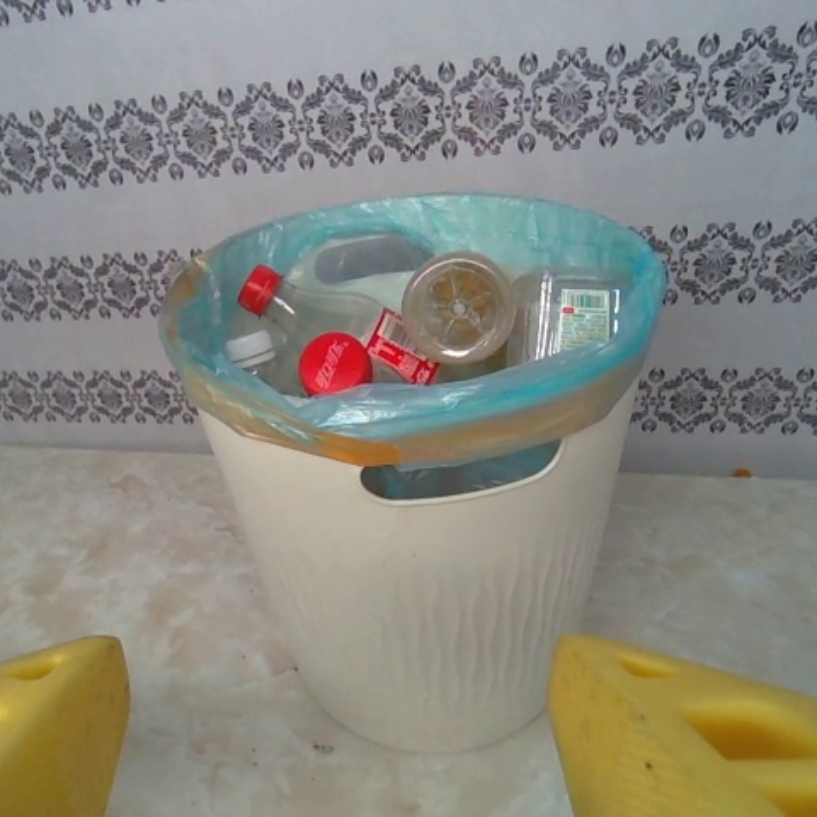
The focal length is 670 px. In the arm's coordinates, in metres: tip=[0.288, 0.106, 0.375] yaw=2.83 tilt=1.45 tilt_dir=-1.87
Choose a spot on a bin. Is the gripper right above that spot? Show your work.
Bin: pixel (422, 608)
Where the gripper would land: below the picture
Gap right in the picture ≈ 0.020 m
Gap up in the picture ≈ 0.178 m
Picture right, in the arm's axes = (cos(yaw), sin(yaw)) = (cos(2.83), sin(2.83)) = (-0.952, 0.307)
Picture up, in the arm's axes = (-sin(yaw), cos(yaw)) = (-0.307, -0.952)
Move = gap right × picture right + gap up × picture up = 0.020 × (-0.952, 0.307) + 0.178 × (-0.307, -0.952) = (-0.074, -0.163) m
Target = tip + move = (0.288, 0.106) + (-0.074, -0.163) = (0.214, -0.057) m
Distance to move = √((-0.074)² + (-0.163)²) = 0.179 m
Lined up (within 0.02 m)? 0.179 ≥ 0.02, so no
